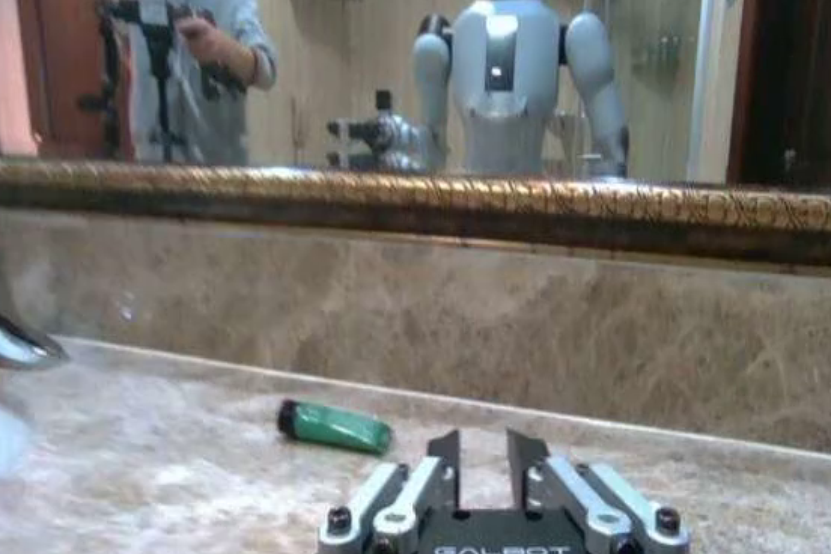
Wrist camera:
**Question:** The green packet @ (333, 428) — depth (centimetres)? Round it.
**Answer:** 43

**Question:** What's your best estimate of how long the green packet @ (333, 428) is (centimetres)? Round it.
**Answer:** 10

